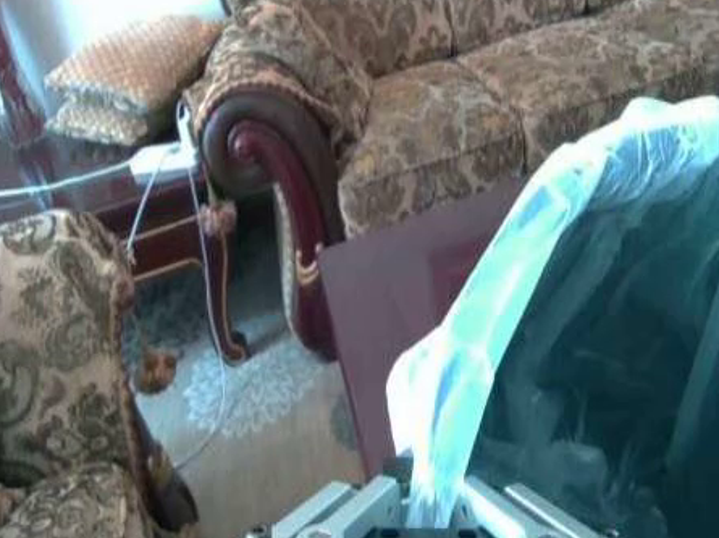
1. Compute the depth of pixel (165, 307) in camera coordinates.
Estimated at 2.02 meters.
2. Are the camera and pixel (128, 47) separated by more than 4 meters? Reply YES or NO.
NO.
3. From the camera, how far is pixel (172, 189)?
I'd estimate 1.46 meters.
